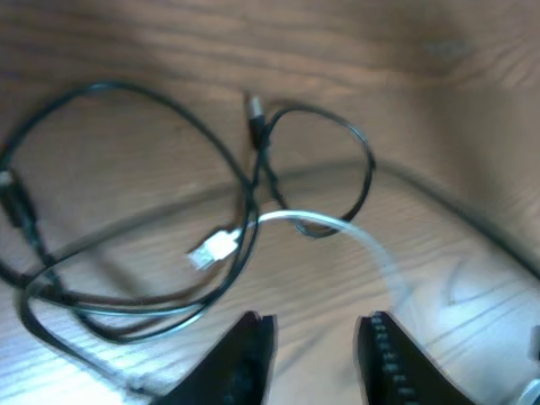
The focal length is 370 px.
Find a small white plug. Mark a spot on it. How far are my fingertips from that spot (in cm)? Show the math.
Where the fingertips would meet: pixel (312, 332), depth ≈ 9.5 cm
Small white plug: pixel (219, 245), depth ≈ 23.6 cm
Forward = object depth - fingertip depth = 23.6 - 9.5 = 14.1 cm
Right of the fingertips ≈ -6.1 cm
Down from the fingertips ≈ -0.6 cm
Total distance = sqrt(forward^2 + right^2 + down^2) = sqrt(14.1^2 + (-6.1)^2 + (-0.6)^2) = 15.4 cm
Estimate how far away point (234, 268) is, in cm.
24.2
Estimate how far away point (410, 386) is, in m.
0.061
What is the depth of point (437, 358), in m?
0.361
